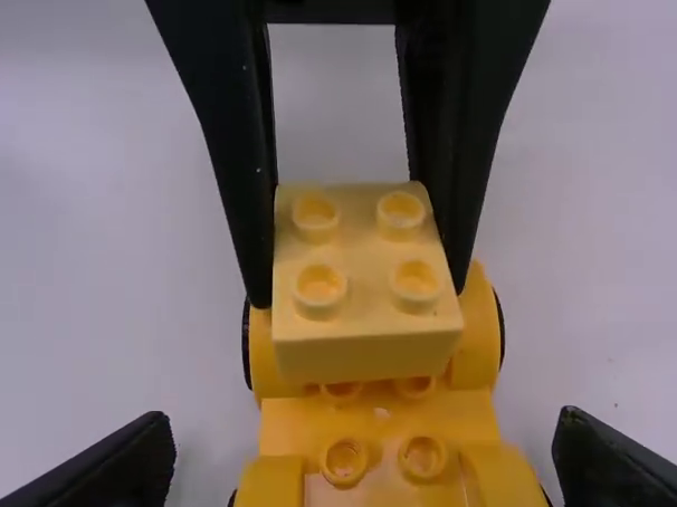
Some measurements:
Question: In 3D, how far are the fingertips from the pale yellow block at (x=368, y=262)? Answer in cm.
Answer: 3.9 cm

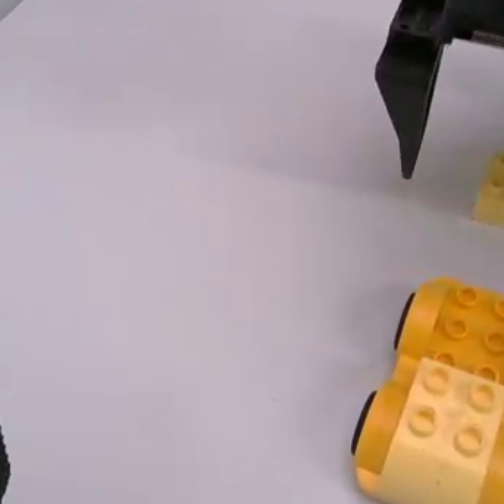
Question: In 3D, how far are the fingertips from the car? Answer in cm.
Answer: 15.9 cm

